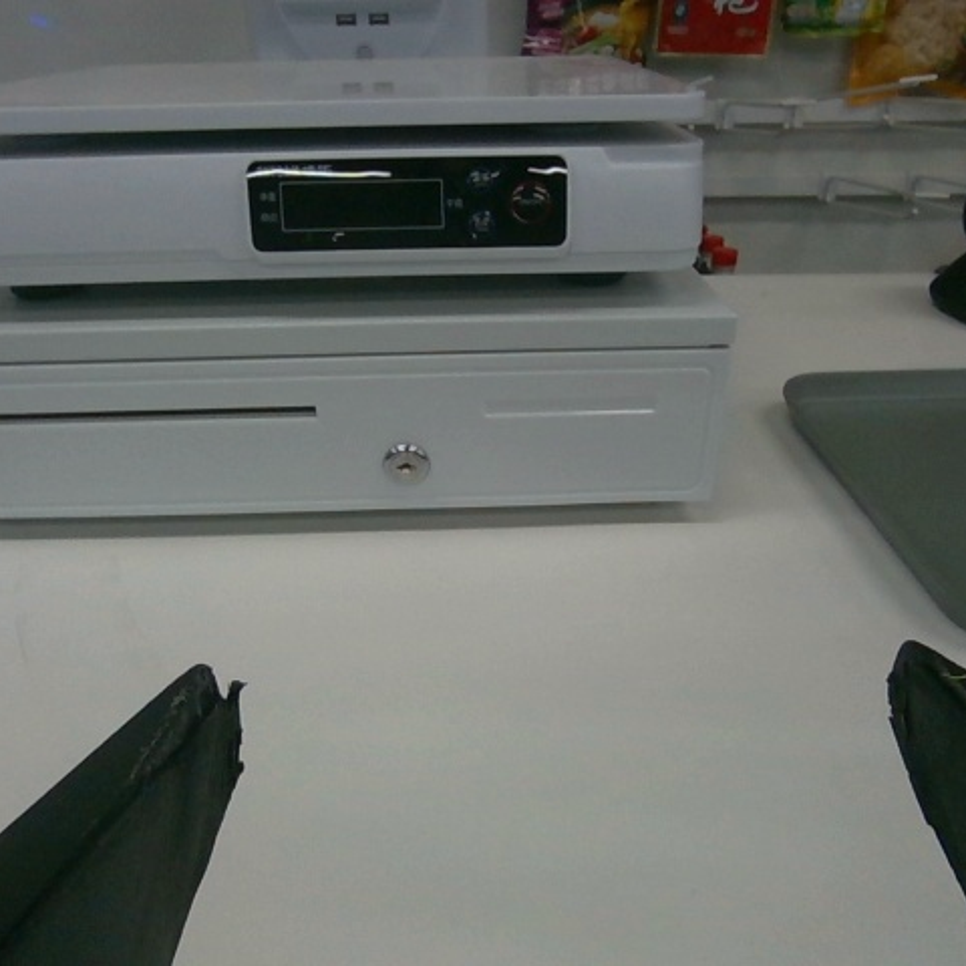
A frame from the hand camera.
<question>Euclidean distance, fingertips → the dark display located at (405, 200)? Round it. Tell me briefly.</question>
<answer>My estimate: 28 cm.</answer>
